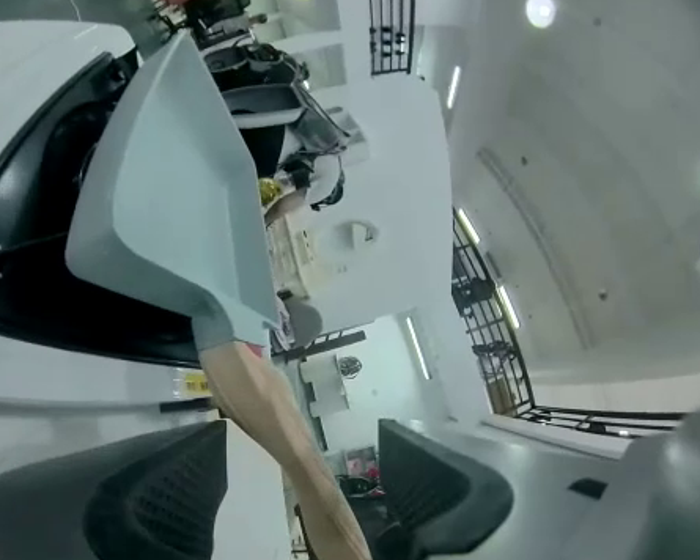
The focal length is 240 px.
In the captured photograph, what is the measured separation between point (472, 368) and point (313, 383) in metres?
2.717

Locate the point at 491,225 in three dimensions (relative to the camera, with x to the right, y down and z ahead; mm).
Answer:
(3999, -1570, 6458)

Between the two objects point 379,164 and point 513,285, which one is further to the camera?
point 513,285

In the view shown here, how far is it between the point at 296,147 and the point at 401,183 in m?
1.839

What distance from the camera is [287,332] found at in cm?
180.6

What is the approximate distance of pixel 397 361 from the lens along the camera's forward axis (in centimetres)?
448.6

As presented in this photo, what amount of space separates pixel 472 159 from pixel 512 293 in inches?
150.09

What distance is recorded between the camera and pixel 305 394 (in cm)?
400.4

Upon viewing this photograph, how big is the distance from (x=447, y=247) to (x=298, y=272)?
156.2 centimetres

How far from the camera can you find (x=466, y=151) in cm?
601.4

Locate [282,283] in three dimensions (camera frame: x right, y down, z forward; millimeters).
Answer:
(-527, 25, 1814)

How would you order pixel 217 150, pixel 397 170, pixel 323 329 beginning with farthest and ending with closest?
pixel 397 170, pixel 323 329, pixel 217 150

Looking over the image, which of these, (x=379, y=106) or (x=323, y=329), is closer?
(x=323, y=329)

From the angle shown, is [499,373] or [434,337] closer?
[499,373]

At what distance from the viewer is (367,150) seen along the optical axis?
2.718 meters

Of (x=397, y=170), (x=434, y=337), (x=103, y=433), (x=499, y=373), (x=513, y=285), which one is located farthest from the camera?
(x=513, y=285)

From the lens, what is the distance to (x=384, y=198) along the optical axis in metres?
2.609

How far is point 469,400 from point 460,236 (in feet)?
9.621

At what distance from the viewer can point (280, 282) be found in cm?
181.8

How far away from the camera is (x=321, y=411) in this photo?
3.928m

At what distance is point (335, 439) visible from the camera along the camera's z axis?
3.814 meters

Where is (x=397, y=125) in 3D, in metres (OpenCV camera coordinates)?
(0.705, -2.137, 3.088)

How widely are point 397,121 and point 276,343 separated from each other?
3.299 meters
